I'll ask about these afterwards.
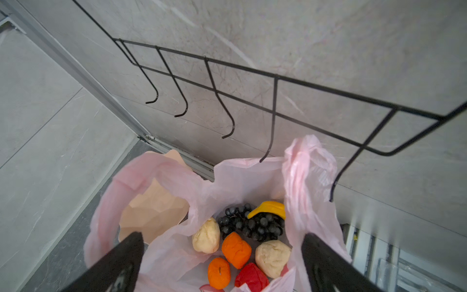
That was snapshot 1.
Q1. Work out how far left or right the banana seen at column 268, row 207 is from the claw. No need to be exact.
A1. 109 mm to the right

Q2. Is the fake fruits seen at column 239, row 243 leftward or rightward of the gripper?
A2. right

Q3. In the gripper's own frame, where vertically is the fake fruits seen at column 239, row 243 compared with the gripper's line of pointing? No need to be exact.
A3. 257 mm down

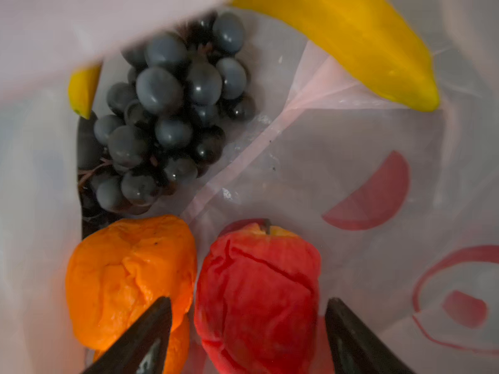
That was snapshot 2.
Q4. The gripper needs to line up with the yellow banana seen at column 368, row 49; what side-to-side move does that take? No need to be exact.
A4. 60 mm to the right

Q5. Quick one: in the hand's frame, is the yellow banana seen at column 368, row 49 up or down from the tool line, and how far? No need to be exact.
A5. 98 mm up

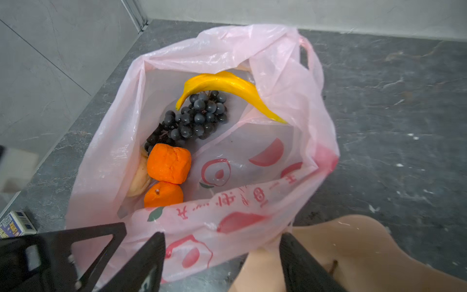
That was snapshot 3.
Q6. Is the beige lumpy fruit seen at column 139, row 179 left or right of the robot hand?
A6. left

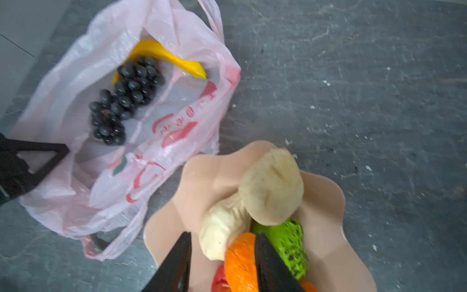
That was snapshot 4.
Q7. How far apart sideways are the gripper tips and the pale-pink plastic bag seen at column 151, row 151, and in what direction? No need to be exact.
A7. 90 mm to the left

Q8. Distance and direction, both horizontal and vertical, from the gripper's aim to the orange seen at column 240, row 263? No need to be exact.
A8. 18 mm to the right, 74 mm down

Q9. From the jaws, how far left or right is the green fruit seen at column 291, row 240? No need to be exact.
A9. 76 mm to the right

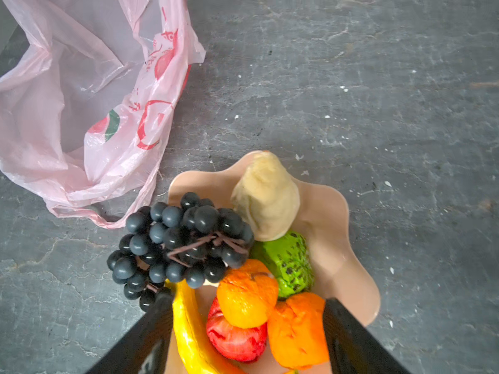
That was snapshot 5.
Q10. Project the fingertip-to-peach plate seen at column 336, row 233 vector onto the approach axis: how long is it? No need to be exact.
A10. approx. 122 mm

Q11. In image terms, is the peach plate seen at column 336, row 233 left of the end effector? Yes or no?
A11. no

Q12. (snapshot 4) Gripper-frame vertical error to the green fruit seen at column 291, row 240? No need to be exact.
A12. 79 mm down

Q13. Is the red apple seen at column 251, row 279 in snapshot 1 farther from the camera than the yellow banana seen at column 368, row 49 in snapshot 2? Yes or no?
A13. yes

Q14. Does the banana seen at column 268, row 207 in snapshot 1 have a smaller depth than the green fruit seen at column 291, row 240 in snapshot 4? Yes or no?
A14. no

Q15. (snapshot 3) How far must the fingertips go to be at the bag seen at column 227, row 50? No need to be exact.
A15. approx. 182 mm

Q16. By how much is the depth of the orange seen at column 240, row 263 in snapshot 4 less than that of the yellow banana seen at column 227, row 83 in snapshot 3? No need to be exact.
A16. 86 mm

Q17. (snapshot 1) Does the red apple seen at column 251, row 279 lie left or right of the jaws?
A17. right

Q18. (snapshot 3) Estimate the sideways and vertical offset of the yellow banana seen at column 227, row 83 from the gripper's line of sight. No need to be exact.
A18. 9 mm to the right, 56 mm up

